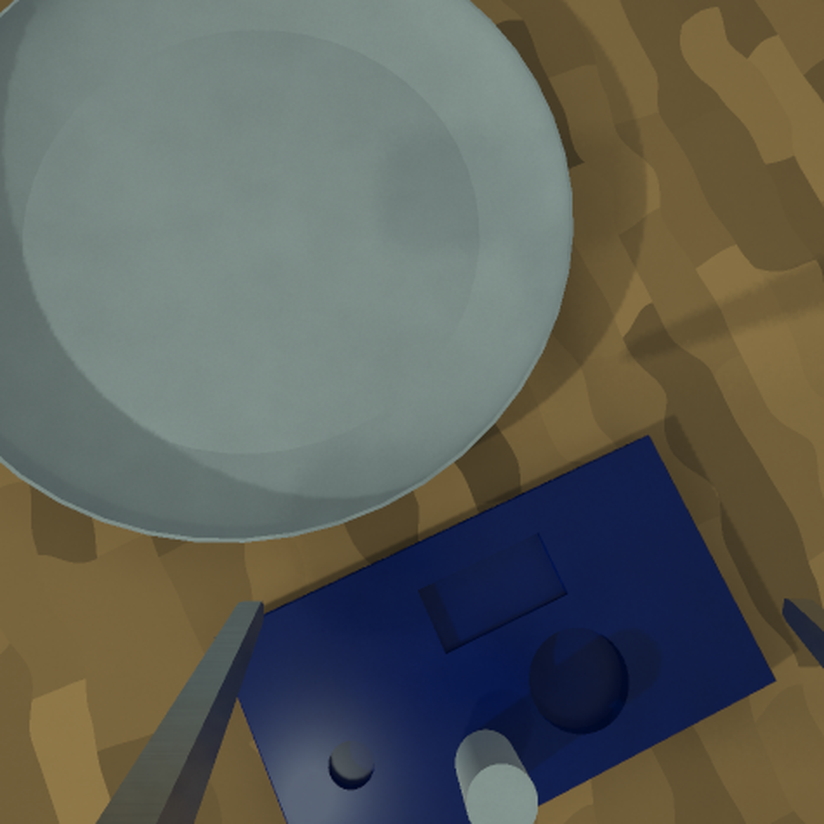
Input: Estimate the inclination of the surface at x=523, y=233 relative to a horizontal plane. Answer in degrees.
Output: approximately 23 deg
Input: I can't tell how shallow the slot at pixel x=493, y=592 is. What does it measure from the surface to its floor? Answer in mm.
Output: approximately 3 millimeters
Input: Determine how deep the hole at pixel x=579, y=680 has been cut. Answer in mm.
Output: approximately 6 millimeters
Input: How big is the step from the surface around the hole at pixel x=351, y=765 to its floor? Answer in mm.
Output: approximately 4 millimeters
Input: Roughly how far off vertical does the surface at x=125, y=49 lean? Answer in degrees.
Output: approximately 74 deg
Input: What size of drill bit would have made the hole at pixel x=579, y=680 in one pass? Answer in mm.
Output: approximately 30 millimeters
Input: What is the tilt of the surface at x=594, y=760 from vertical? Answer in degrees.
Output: approximately 90 deg
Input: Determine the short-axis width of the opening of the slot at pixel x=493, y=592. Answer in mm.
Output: approximately 20 millimeters
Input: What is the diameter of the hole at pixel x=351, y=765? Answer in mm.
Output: approximately 13 millimeters
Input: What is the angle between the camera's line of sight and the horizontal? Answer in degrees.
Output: approximately 80 deg
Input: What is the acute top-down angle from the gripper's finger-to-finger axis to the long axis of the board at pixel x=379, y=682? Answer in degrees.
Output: approximately 24 deg
